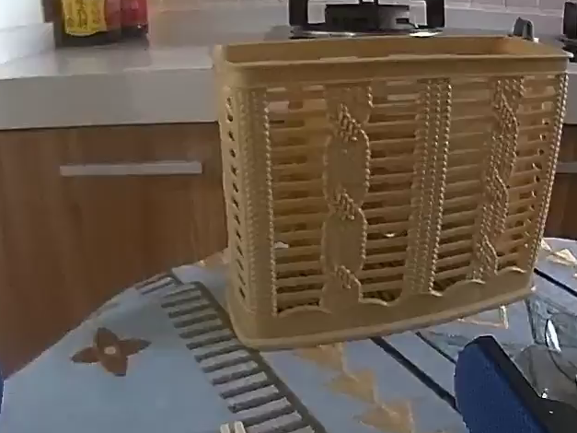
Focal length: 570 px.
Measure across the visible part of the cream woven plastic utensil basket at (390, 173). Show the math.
Physical size ~ 16.1 cm
Edges: (389, 37), (403, 329)
Size in pixels = sqrt((403 - 389)**2 + (329 - 37)**2) = 292 px
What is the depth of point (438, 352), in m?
0.268
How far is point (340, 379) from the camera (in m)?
0.258
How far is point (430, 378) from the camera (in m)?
0.251
